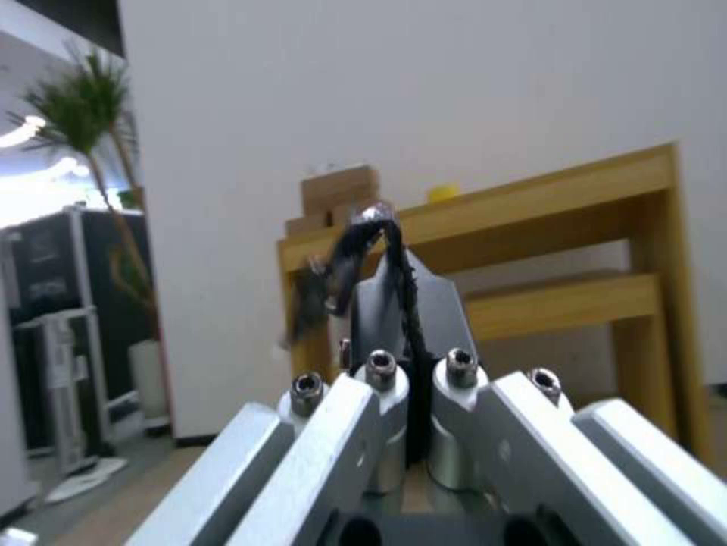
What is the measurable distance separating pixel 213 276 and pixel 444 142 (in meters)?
1.413

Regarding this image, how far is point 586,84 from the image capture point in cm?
159.4

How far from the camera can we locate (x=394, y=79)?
5.880 feet

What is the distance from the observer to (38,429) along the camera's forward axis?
8.299ft

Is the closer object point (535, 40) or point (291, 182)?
point (535, 40)

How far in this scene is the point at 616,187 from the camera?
1205 millimetres

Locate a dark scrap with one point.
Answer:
(341, 274)

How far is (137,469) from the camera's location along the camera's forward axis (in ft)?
6.908

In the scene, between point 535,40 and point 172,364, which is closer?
point 535,40

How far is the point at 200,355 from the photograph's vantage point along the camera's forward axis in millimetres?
2219

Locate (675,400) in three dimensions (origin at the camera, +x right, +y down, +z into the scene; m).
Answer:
(1.027, 0.304, 1.210)

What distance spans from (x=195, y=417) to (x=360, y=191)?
1639 millimetres

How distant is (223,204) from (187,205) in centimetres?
24.6

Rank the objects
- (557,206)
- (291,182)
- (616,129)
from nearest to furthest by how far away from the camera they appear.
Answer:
(557,206) → (616,129) → (291,182)

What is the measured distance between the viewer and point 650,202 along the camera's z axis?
125.3 cm

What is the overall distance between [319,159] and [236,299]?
0.780 metres

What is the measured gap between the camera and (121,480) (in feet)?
6.604

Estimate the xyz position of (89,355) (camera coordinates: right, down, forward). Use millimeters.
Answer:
(-1759, 380, 2365)
